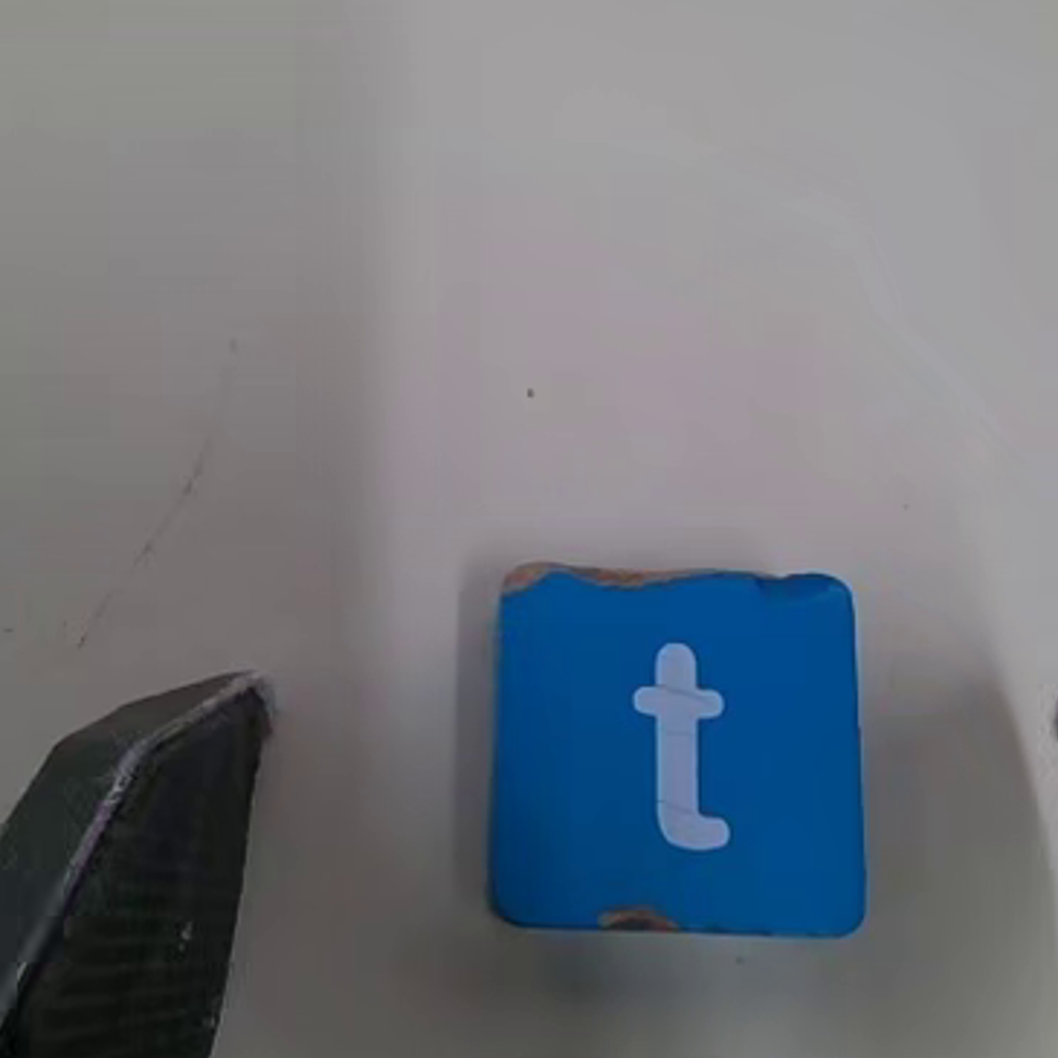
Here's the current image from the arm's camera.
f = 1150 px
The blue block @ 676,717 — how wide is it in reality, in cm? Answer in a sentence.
For the blue block @ 676,717, the width is 3.1 cm.
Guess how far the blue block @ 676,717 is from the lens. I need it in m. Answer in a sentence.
The camera is separated from the blue block @ 676,717 by 0.098 m.
